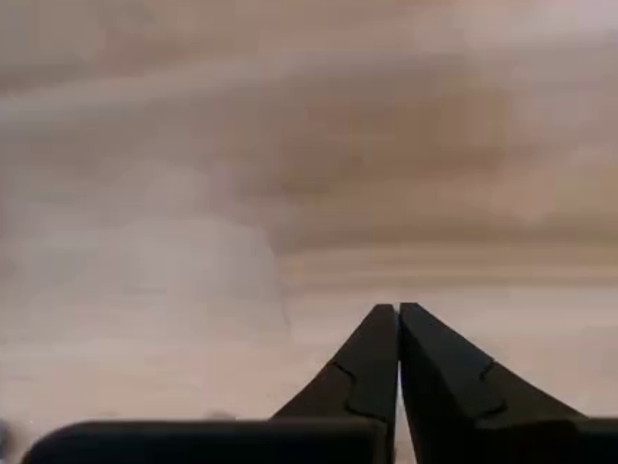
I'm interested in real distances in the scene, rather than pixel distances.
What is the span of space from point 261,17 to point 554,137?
3.23 inches

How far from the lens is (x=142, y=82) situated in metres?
0.137

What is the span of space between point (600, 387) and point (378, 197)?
86mm

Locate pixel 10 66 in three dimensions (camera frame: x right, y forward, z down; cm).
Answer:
(-8.7, 14.6, -4.9)

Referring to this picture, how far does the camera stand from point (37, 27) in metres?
0.141

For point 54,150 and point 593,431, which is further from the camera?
point 54,150

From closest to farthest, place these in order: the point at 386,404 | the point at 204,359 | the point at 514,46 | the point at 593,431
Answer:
the point at 593,431
the point at 386,404
the point at 514,46
the point at 204,359

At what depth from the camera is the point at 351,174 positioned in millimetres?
128

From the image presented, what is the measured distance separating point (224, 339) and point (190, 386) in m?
0.024

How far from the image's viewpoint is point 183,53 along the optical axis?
0.432 feet

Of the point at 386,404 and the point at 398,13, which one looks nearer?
the point at 386,404

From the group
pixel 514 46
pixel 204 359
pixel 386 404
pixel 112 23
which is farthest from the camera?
pixel 204 359

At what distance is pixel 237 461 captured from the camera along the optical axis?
0.035 m

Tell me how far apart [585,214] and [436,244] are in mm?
40

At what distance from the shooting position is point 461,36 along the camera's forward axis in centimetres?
11.2

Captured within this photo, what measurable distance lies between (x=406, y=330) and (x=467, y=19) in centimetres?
7.8

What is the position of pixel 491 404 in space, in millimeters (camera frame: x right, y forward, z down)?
(24, 57, 23)

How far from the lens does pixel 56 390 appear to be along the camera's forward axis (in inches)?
7.00

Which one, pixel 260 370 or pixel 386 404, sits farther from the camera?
pixel 260 370

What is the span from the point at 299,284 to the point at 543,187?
7.4cm

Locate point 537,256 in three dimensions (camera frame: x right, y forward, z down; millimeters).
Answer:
(63, 120, 7)

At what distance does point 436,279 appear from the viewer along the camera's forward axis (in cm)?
13.0

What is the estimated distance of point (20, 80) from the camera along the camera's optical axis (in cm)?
14.7
